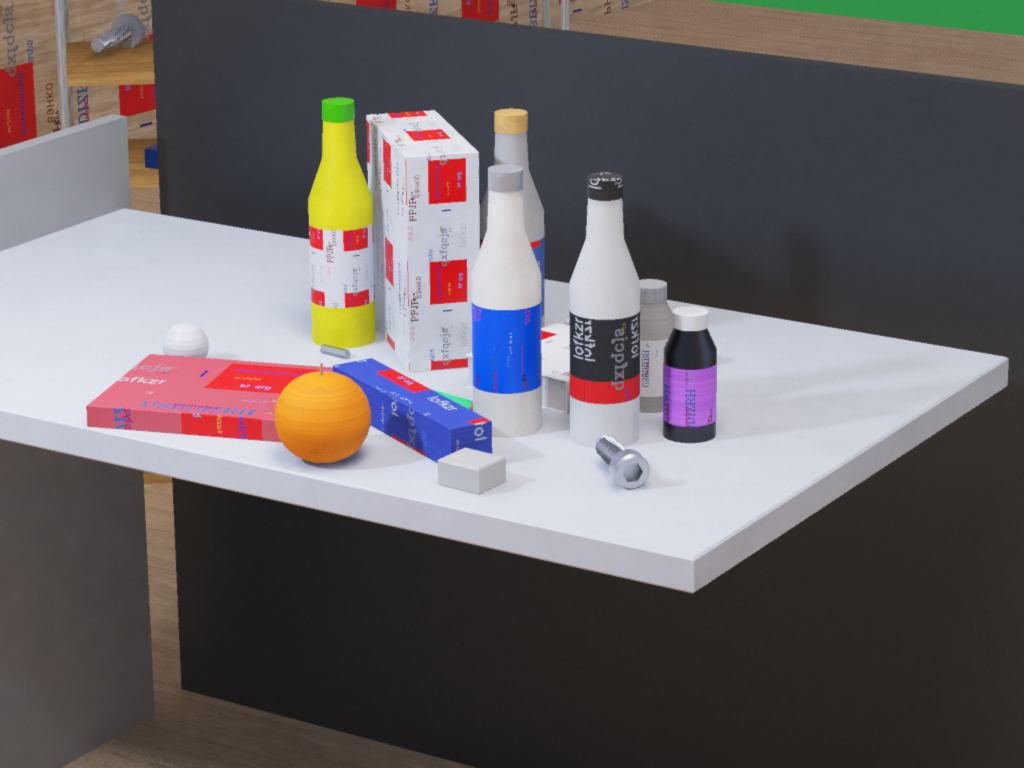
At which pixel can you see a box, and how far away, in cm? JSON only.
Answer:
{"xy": [417, 412], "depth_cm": 262.7}

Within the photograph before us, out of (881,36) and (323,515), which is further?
(881,36)

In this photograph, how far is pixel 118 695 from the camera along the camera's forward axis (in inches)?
139.76

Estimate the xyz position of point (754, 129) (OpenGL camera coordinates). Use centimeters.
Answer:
(23.9, 25.1, -306.1)

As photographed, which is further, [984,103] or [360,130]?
[360,130]

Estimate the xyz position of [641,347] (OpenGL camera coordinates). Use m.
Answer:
(0.113, 0.032, -2.718)

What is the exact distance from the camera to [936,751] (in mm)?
3142

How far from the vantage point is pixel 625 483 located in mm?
2544

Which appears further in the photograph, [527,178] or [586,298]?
[527,178]

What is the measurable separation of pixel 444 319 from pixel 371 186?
182 millimetres

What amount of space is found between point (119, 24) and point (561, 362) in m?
1.722

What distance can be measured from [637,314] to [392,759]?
1.022 metres

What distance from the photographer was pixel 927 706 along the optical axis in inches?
123.37

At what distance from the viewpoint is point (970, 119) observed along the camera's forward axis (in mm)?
2933

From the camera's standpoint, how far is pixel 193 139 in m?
3.449

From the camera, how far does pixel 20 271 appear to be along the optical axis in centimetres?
317.9

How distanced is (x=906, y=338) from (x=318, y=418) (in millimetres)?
716

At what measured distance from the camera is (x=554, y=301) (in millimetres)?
3063
